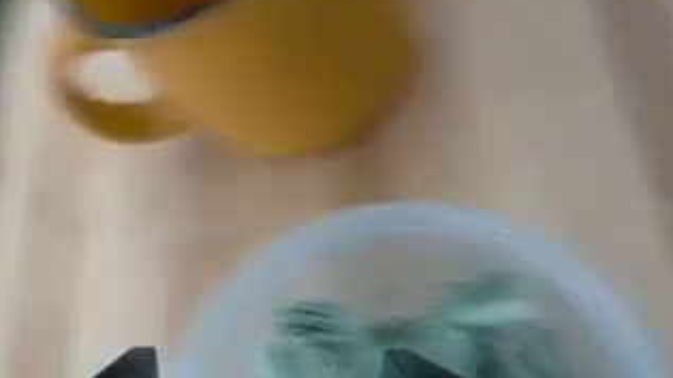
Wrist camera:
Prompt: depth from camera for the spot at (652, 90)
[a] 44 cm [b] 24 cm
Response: b

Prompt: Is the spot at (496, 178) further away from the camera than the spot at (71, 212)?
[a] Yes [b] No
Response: b

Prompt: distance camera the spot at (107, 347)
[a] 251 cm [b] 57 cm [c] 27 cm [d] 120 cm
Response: c

